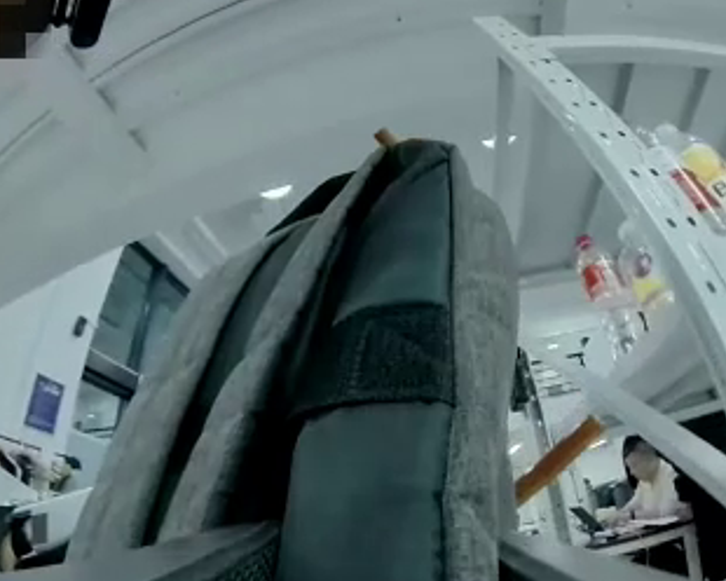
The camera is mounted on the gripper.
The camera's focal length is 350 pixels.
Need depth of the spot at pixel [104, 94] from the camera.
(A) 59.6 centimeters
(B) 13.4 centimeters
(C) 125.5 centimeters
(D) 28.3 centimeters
(C) 125.5 centimeters
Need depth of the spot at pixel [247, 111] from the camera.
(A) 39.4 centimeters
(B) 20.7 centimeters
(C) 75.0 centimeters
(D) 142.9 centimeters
(D) 142.9 centimeters
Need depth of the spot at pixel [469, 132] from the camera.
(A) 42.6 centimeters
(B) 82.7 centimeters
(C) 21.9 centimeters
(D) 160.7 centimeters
(D) 160.7 centimeters
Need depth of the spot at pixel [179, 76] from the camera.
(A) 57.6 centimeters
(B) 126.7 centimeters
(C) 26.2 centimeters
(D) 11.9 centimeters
(B) 126.7 centimeters
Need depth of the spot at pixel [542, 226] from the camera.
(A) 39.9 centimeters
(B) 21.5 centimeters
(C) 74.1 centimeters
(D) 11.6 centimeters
(C) 74.1 centimeters
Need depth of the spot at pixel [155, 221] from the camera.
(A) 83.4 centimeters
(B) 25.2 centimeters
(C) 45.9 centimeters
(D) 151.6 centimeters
(D) 151.6 centimeters
